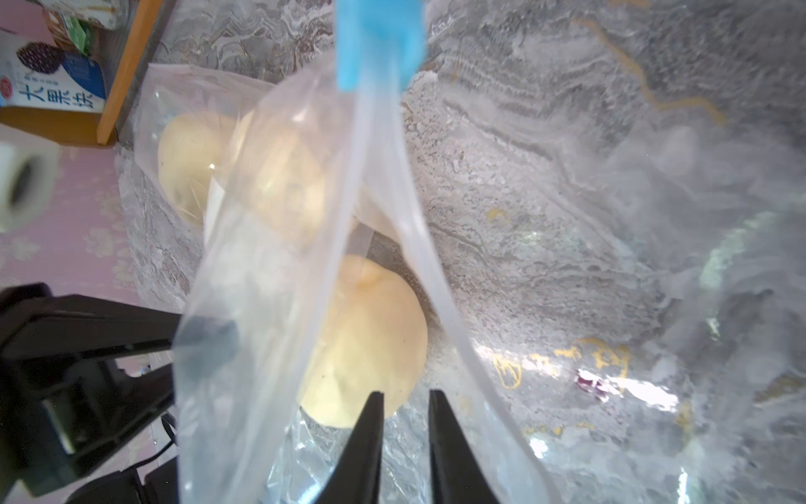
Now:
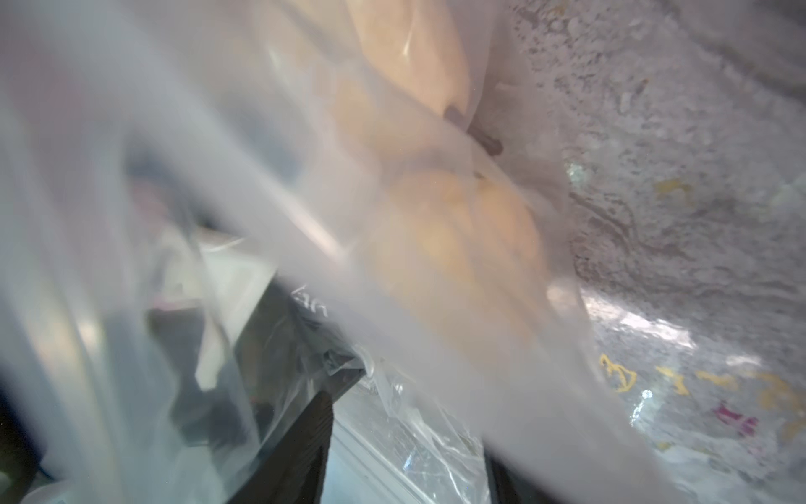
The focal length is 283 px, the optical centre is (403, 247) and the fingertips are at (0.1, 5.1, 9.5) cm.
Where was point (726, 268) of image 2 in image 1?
[540, 262]
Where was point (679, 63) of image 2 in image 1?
[475, 140]
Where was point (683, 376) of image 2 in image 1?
[547, 357]
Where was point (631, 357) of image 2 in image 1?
[513, 351]
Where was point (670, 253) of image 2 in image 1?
[508, 259]
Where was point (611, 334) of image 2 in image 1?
[495, 334]
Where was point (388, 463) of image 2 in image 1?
out of view
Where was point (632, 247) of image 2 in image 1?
[487, 260]
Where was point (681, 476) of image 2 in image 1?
[580, 460]
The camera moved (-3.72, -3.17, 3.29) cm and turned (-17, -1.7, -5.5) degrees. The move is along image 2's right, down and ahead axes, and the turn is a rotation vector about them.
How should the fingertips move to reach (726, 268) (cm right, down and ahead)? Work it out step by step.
In image 1: (540, 262)
Lens distortion: small
Corrected for the turn = (540, 262) rotated by (17, 1.7, 5.5) degrees = (556, 191)
Disparity in x = 556 - 726 = -170 px
Pixels from centre = 556 - 403 = 153 px
Depth = (focal length * move right - pixels from centre * move ahead) / disparity = (283 * (-3.72) - 153 * 3.29) / (-170) = (-1052.76 - 503.37) / (-170) = -1556.13 / (-170) = 9.2 cm
Right of the camera = (x - centre x) * depth / focal length = (726 - 403) * 9.2 / 283 = 10.5 cm
Down from the camera = (y - centre y) * depth / focal length = (268 - 247) * 9.2 / 283 = 0.7 cm
Offset = (right, down, depth) - fingertips = (10.5, 0.7, 9.2) - (0.1, 5.1, 9.5) = (10.4, -4.4, -0.3) cm
Between the fingers? no
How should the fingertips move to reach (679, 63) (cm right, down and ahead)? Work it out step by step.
In image 1: (475, 140)
Lens distortion: small
Corrected for the turn = (475, 140) rotated by (17, 1.7, 5.5) degrees = (514, 37)
Disparity in x = 514 - 679 = -165 px
Pixels from centre = 514 - 403 = 111 px
Depth = (focal length * move right - pixels from centre * move ahead) / disparity = (283 * (-3.72) - 111 * 3.29) / (-165) = (-1052.76 - 365.19) / (-165) = -1417.95 / (-165) = 8.6 cm
Right of the camera ≈ 8.4 cm
Down from the camera ≈ -5.2 cm
Offset = (right, down, depth) - fingertips = (8.4, -5.2, 8.6) - (0.1, 5.1, 9.5) = (8.3, -10.3, -0.9) cm
Between the fingers? no
